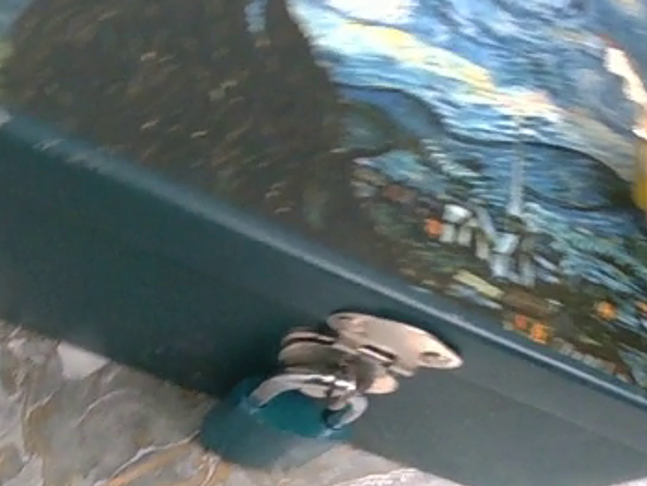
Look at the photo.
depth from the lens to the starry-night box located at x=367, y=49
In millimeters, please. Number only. 126
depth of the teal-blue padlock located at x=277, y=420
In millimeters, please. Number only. 141
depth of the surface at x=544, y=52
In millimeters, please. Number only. 148
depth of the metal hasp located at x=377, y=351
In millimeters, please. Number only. 120
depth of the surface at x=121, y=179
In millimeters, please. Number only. 98
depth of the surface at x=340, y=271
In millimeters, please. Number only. 105
